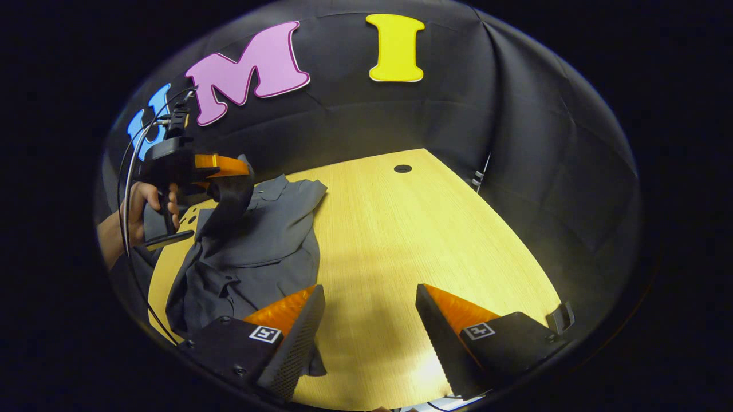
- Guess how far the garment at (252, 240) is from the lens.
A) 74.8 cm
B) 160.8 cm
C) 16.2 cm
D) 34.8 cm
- D
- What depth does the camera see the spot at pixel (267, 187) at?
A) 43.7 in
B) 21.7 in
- B
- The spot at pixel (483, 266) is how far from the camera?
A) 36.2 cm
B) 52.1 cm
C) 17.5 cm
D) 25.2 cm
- D
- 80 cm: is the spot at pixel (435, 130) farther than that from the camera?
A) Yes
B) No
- B
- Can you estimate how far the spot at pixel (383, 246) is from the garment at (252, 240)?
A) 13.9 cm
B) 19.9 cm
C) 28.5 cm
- C
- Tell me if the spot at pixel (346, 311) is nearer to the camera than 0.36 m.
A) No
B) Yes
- B
